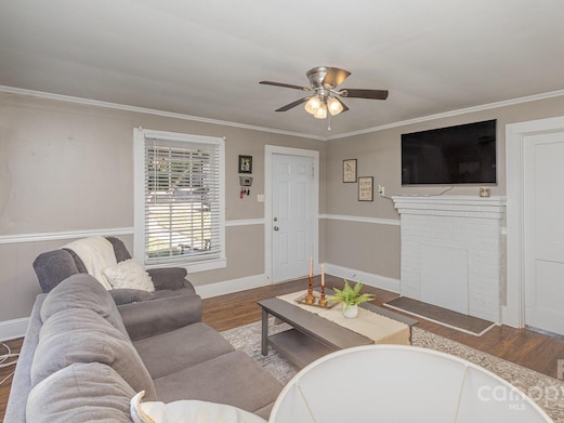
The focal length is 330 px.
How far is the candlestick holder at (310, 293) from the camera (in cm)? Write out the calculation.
Edge pixels: (313, 275), (308, 304)
Actual span ≈ 24.2 cm
Span in the image = √((313 - 308)² + (304 - 275)²) = 29 px
Depth = focal length · actual span / span in the image = 330 · 24.2 / 29 = 275.4 cm
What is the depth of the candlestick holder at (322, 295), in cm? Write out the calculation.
Edge pixels: (323, 284), (321, 307)
Actual span ≈ 18.9 cm
Span in the image = √((323 - 321)² + (307 - 284)²) = 23 px
Depth = focal length · actual span / span in the image = 330 · 18.9 / 23 = 271.2 cm
